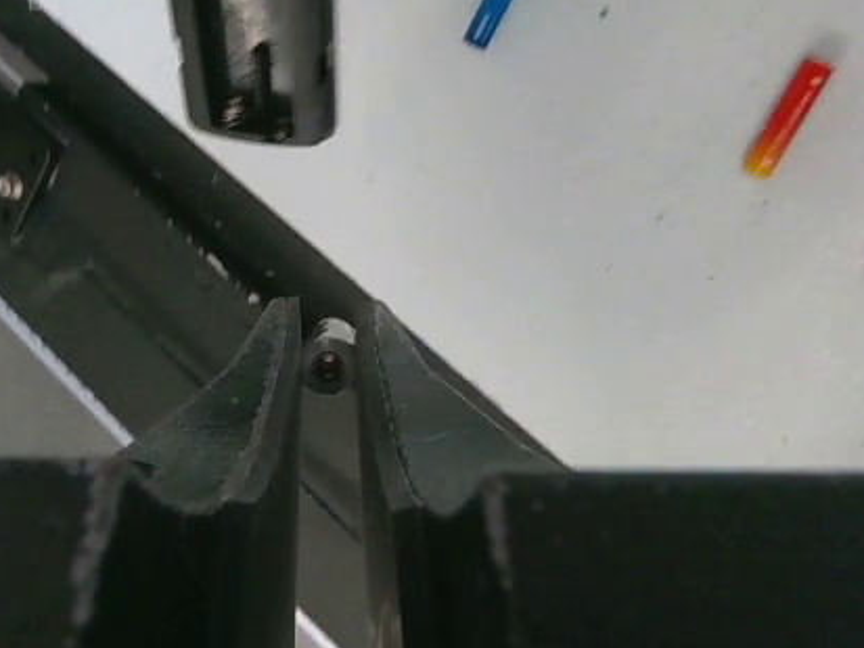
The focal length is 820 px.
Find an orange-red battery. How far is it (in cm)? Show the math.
Location: (814, 72)
Edge pixels: (752, 175), (822, 58)
Size in the image = sqrt((822 - 752)**2 + (175 - 58)**2) = 136 px
Physical size ~ 4.4 cm
Distance from the camera = focal length * physical size / size in the image = 820 * 4.4 / 136 = 26.5 cm
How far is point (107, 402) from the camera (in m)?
0.452
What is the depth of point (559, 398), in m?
0.342
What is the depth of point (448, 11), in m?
0.333
